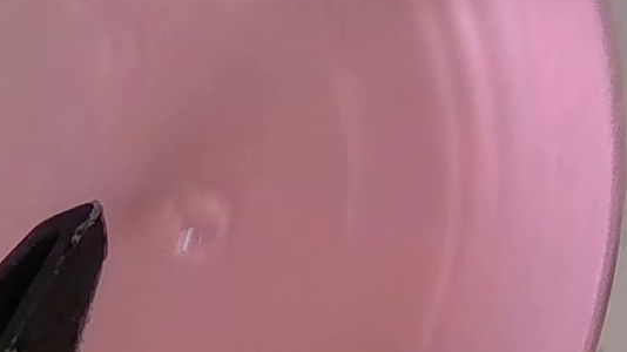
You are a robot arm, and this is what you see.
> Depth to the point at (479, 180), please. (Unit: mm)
149
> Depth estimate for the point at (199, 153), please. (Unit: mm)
144
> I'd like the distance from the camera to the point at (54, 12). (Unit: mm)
138
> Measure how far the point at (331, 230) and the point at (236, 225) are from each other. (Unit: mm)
18
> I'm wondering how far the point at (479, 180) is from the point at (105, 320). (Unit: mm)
76
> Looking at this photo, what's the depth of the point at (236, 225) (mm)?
145
